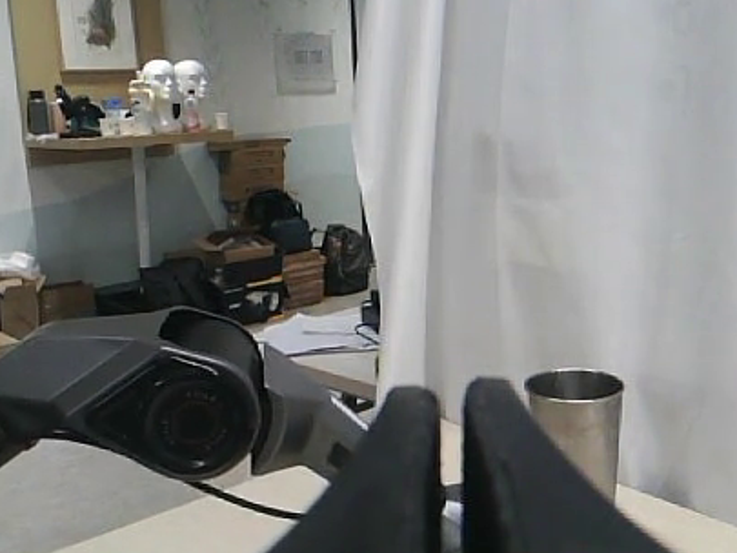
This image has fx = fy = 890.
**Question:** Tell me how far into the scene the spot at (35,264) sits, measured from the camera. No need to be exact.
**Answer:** 4.1 m.

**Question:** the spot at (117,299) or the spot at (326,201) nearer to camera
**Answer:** The spot at (117,299).

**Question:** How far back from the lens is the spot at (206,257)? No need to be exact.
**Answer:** 4.3 m.

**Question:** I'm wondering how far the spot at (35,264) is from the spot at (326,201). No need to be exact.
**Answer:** 1.6 m.

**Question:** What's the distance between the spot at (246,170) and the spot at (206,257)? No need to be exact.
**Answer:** 0.6 m.

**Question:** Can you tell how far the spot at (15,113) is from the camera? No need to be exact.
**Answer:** 4.0 m.

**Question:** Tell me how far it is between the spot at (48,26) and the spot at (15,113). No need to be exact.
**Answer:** 0.4 m.

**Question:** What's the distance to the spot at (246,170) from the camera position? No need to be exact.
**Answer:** 4.6 m.

